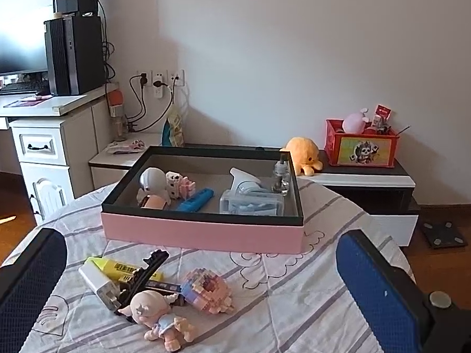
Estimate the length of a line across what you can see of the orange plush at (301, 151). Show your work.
Physical size: about 17.7 cm
Edges: (292, 137), (314, 172)
Apparent size = sqrt((314 - 292)^2 + (172 - 137)^2) = 41 px
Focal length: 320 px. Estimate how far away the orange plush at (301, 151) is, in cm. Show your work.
Depth = focal length * physical size / apparent size = 320 * 17.7 / 41 = 138.1 cm
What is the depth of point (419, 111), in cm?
142.4
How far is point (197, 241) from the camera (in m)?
0.431
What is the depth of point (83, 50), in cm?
141.2
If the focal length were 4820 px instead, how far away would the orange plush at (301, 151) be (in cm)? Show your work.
Depth = focal length * physical size / apparent size = 4820 * 17.7 / 41 = 2080.8 cm
